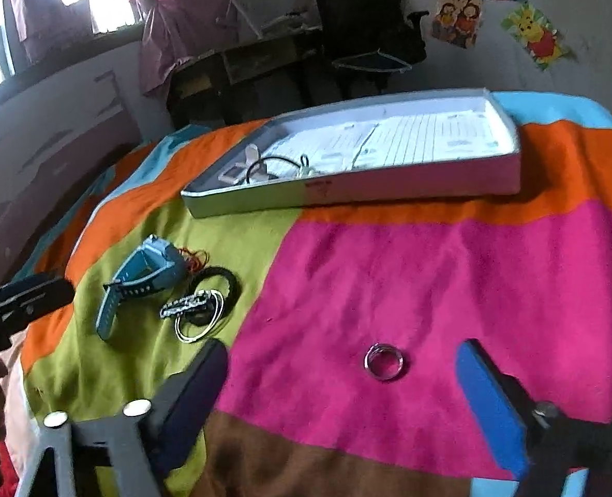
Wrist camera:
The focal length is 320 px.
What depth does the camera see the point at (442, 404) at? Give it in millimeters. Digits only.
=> 128
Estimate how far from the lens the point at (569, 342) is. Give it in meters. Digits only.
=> 0.116
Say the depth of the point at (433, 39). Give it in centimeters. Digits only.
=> 150.5
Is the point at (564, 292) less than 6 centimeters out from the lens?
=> No
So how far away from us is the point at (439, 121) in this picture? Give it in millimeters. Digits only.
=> 356
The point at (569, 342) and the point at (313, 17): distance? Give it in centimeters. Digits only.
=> 216.2
